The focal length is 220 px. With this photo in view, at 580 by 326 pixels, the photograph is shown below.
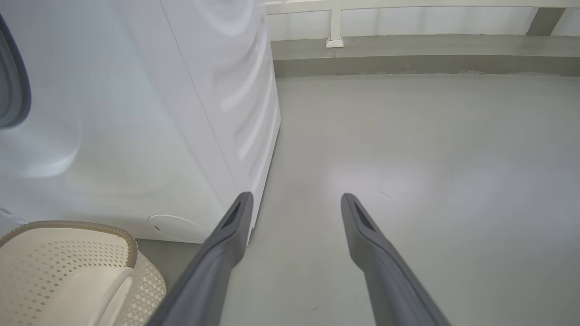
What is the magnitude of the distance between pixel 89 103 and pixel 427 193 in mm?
551

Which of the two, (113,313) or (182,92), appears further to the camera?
(113,313)

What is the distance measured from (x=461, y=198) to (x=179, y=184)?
0.516 metres

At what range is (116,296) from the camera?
25.3 cm

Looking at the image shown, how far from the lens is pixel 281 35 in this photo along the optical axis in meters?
0.942

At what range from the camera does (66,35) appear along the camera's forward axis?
15.2 cm

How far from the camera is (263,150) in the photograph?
19.32 inches

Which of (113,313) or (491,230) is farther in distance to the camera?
(491,230)

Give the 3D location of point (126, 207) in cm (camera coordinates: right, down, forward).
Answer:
(-25.5, 7.0, 33.8)

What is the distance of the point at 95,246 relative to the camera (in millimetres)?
365

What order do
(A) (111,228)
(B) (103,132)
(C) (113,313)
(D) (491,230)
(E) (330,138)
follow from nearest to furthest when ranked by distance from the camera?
(B) (103,132) → (C) (113,313) → (A) (111,228) → (D) (491,230) → (E) (330,138)

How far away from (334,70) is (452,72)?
0.436 metres

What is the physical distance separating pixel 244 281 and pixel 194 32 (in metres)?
0.374

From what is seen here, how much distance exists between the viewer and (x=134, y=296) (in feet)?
0.935

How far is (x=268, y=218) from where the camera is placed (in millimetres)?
459

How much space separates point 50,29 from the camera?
15.0cm

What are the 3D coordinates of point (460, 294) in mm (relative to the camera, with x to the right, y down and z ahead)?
(260, 200, 325)

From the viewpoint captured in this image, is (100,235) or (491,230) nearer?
(100,235)

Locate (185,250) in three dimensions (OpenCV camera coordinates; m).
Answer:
(-0.203, 0.171, 0.428)

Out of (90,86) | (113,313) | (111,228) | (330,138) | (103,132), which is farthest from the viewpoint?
(330,138)

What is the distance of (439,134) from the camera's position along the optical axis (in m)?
0.580

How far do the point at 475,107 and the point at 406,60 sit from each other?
0.286 m

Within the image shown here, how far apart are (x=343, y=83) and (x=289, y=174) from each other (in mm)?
465
